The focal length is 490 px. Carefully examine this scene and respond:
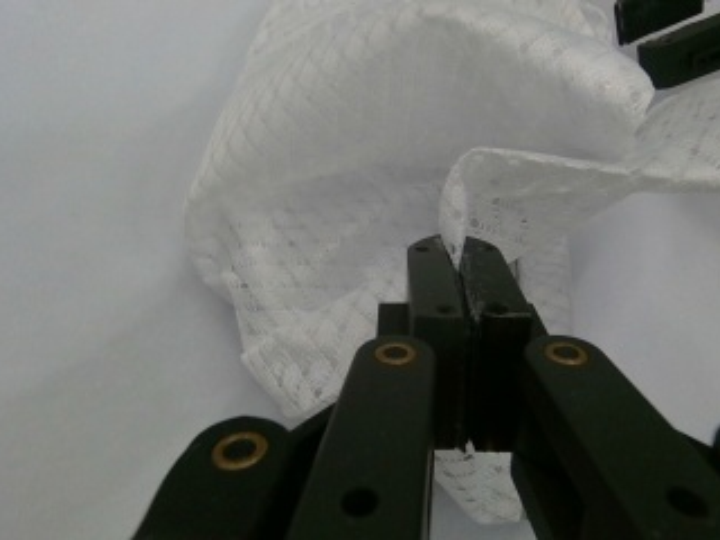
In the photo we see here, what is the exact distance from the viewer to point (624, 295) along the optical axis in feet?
0.642

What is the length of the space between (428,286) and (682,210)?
199 mm

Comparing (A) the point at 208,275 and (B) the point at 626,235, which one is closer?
(A) the point at 208,275

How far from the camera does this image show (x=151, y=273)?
15.7 centimetres

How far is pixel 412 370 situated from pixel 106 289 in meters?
0.117

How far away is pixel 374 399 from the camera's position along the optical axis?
6.5 centimetres

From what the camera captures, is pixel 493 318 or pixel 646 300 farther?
pixel 646 300

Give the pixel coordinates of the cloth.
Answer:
[509, 196]

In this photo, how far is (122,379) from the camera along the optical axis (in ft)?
0.468

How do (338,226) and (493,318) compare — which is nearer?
(493,318)

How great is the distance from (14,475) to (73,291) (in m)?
0.050

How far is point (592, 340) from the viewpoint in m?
0.183

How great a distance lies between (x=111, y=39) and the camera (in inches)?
7.47

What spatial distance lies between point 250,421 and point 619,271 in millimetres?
186

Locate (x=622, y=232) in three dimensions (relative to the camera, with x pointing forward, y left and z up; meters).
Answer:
(0.210, -0.118, 0.017)

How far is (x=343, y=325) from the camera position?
0.482 feet

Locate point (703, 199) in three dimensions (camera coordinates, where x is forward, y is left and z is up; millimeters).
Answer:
(231, -173, 36)

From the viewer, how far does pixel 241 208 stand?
0.512 ft
